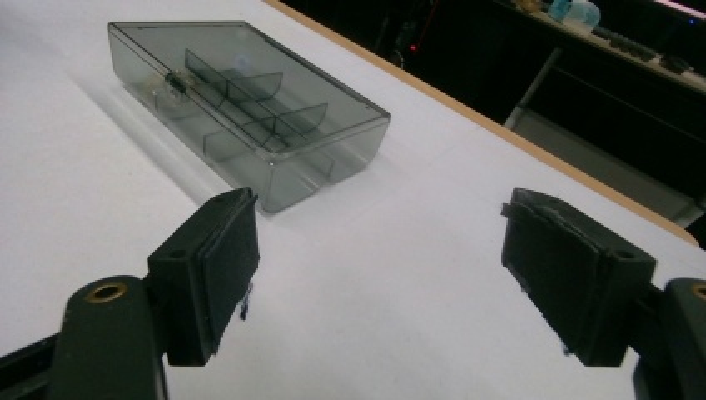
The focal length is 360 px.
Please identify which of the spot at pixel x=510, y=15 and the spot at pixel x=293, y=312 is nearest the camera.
The spot at pixel x=293, y=312 is nearer.
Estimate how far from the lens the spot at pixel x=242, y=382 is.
I'd say 15.4 cm.
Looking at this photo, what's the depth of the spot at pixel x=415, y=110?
Its depth is about 42.6 cm.
